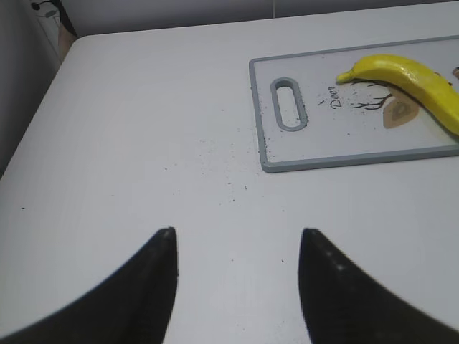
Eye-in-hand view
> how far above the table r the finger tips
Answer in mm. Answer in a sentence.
To bring its tips level with the table, the hand must descend 222 mm.
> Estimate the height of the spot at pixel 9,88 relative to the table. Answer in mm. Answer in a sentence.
Relative to the table, the height of the spot at pixel 9,88 is 24 mm.
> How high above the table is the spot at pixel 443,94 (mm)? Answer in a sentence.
Relative to the table, the height of the spot at pixel 443,94 is 34 mm.
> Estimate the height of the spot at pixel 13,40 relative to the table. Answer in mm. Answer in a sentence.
Measured up from the table, the spot at pixel 13,40 is at 63 mm.
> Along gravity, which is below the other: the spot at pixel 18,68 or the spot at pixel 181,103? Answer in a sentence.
Of the spot at pixel 18,68 and the spot at pixel 181,103, the spot at pixel 181,103 is lower.
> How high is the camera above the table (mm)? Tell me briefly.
The lens's height over the table is 334 mm.
